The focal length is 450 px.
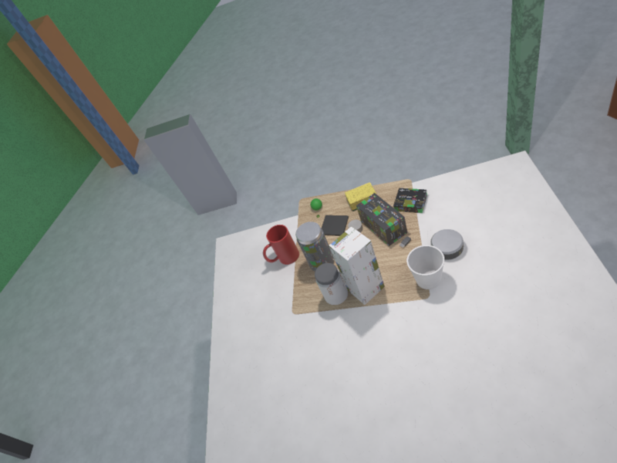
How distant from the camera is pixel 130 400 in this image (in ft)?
7.020

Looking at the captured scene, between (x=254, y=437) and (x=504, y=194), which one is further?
(x=504, y=194)

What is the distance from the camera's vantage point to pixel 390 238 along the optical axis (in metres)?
1.270

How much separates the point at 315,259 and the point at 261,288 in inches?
7.99

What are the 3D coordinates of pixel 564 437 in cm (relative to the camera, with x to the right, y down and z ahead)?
(50.3, 40.5, 87.8)

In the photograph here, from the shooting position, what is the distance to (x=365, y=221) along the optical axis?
133.1cm

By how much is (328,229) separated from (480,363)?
0.585m

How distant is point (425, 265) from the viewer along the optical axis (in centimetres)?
119.0

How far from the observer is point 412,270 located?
1111 millimetres

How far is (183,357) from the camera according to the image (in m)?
2.207

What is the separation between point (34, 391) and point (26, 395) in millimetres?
44

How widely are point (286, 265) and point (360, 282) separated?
30.8cm

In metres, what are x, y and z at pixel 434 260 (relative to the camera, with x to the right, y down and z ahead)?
(0.329, 0.076, 1.165)

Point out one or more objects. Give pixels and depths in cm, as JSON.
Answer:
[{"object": "jar", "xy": [331, 283], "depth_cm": 113.9}, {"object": "tile", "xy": [335, 224], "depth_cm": 139.1}, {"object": "sponge", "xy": [359, 194], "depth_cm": 139.7}, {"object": "cup", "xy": [426, 265], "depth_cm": 119.0}]

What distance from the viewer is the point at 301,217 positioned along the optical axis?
4.795ft

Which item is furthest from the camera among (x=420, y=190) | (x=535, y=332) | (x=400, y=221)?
(x=420, y=190)

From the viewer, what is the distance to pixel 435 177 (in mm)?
1403

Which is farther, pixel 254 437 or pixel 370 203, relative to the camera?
pixel 370 203
